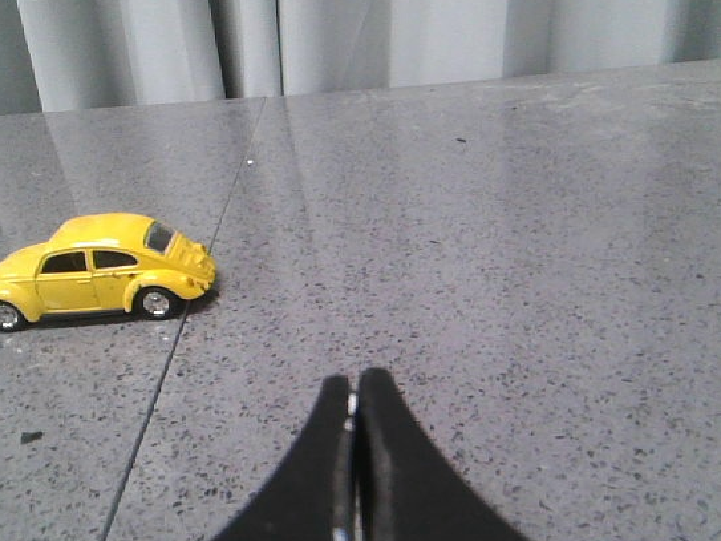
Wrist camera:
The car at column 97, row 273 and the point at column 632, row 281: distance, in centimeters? 24 centimeters
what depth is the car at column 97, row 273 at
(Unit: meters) 0.29 meters
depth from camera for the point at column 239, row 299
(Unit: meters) 0.31 meters
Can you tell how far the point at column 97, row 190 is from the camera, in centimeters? 46 centimeters
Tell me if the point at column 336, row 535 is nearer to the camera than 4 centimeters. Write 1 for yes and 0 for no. 0
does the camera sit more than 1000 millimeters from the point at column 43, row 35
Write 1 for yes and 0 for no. 0
